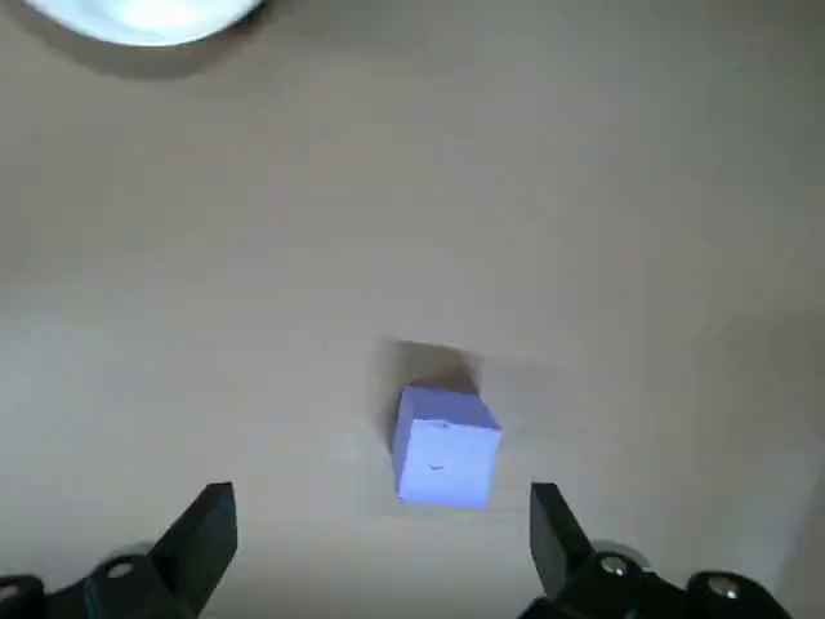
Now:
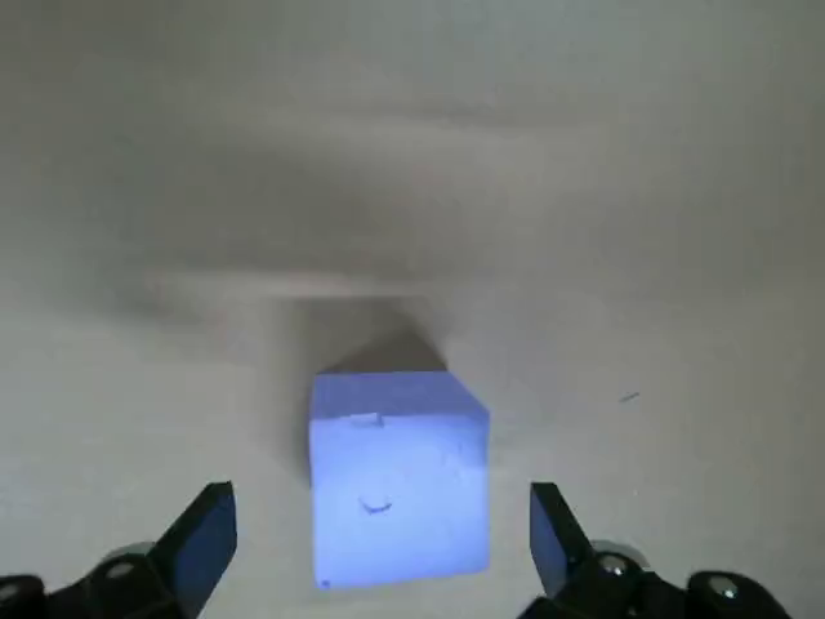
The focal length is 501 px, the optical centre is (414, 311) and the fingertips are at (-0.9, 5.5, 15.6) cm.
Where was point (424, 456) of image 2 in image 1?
[466, 447]
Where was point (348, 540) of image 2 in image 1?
[422, 480]
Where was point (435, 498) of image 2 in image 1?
[469, 468]
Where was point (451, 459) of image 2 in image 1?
[480, 451]
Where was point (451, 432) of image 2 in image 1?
[479, 436]
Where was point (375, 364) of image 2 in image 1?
[439, 384]
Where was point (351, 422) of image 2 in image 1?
[431, 423]
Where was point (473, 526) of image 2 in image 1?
[487, 484]
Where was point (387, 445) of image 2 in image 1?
[450, 438]
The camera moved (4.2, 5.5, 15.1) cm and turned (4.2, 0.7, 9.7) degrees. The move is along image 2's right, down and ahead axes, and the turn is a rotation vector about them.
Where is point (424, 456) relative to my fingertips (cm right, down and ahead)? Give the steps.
Match in image 1: (466, 447)
Lens distortion: small
Without the rotation = (466, 447) rotated by (-4.2, -0.7, -9.7) degrees = (487, 476)
Disparity in x = 487 − 424 = 63 px
Pixels from centre = 487 − 414 = 73 px
Depth = (focal length × move right − pixels from centre × move ahead) / disparity = (501 × 4.2 − 73 × 15.1) / 63 = (2104.2 − 1102.3) / 63 = 1001.9 / 63 = 15.9 cm
Right of the camera = (x − centre x) × depth / focal length = (424 − 414) × 15.9 / 501 = 0.3 cm
Down from the camera = (y − centre y) × depth / focal length = (456 − 311) × 15.9 / 501 = 4.6 cm
From the fingertips = (right, down, depth) − fingertips = (0.3, 4.6, 15.9) − (-0.9, 5.5, 15.6) = (1.2, -0.9, 0.3) cm
Would closing now pinch that exact spot? yes
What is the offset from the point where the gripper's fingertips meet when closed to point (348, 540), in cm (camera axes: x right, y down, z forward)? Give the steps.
Match in image 1: (422, 480)
Lens distortion: small
Without the rotation = (422, 480) rotated by (-4.2, -0.7, -9.7) degrees = (448, 518)
Disparity in x = 448 − 348 = 100 px
Pixels from centre = 448 − 414 = 34 px
Depth = (focal length × move right − pixels from centre × move ahead) / disparity = (501 × 4.2 − 34 × 15.1) / 100 = (2104.2 − 513.4) / 100 = 1590.8 / 100 = 15.9 cm
Right of the camera = (x − centre x) × depth / focal length = (348 − 414) × 15.9 / 501 = -2.1 cm
Down from the camera = (y − centre y) × depth / focal length = (540 − 311) × 15.9 / 501 = 7.3 cm
From the fingertips = (right, down, depth) − fingertips = (-2.1, 7.3, 15.9) − (-0.9, 5.5, 15.6) = (-1.2, 1.8, 0.3) cm
Would closing now pinch that exact spot? no
